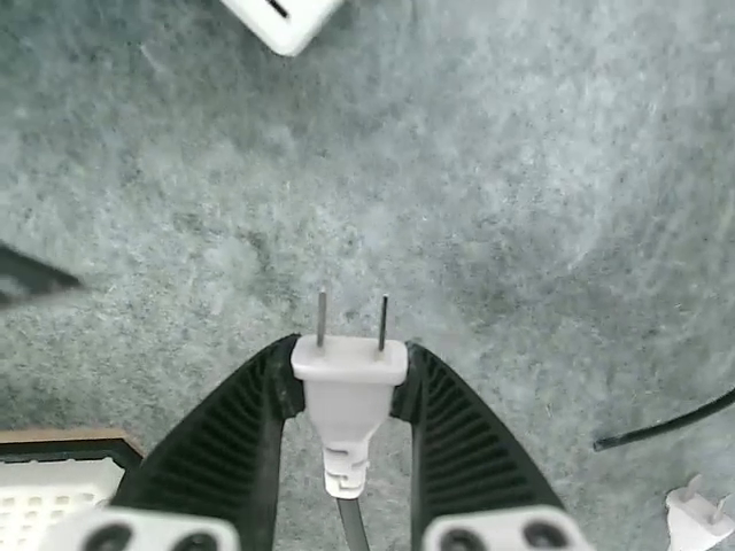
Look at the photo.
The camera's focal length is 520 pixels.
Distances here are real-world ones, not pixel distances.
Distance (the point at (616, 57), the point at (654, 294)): 8.5 centimeters
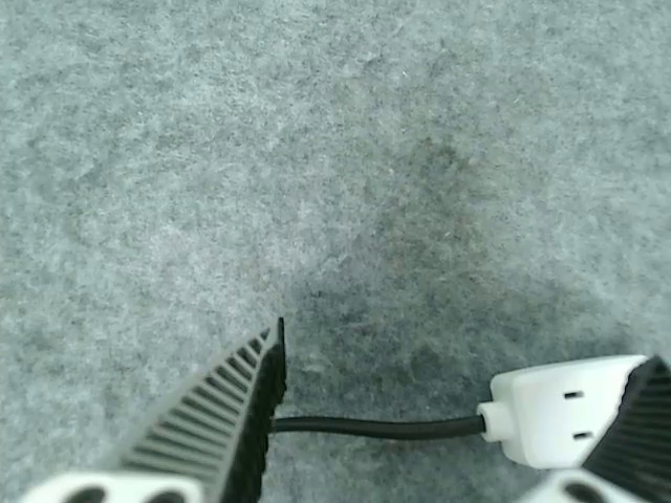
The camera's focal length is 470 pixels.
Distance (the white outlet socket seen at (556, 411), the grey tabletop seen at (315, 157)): 11.7 centimeters
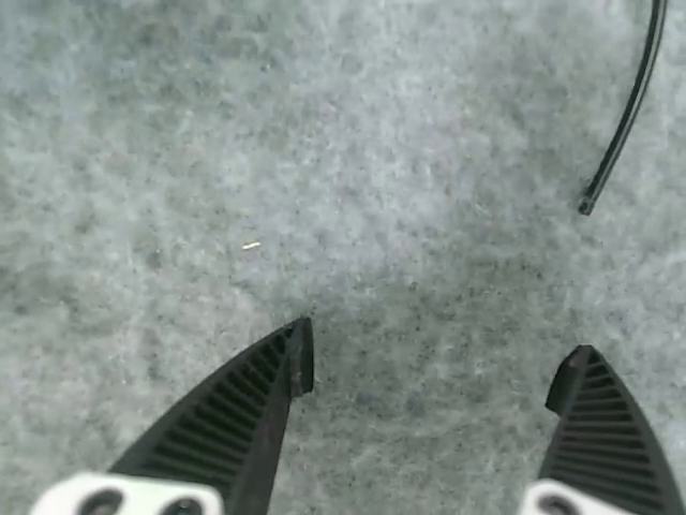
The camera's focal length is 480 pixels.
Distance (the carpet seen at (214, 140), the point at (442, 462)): 10.5 centimeters
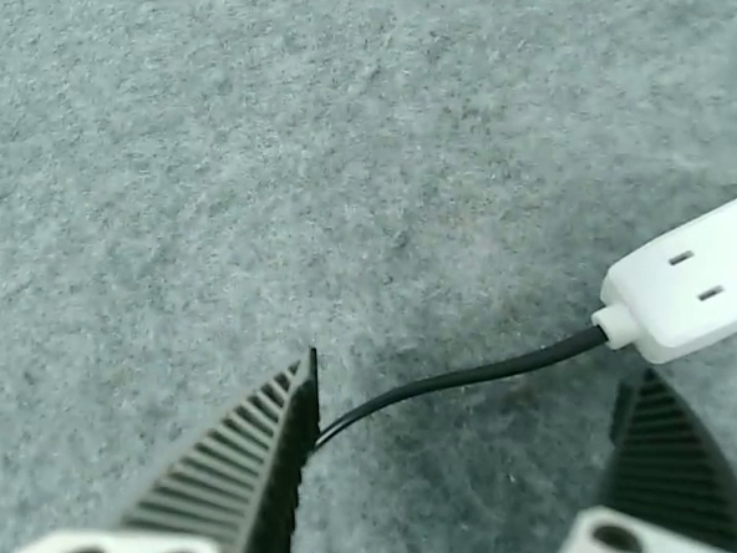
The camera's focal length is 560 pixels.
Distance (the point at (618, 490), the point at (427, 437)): 8.5 centimeters
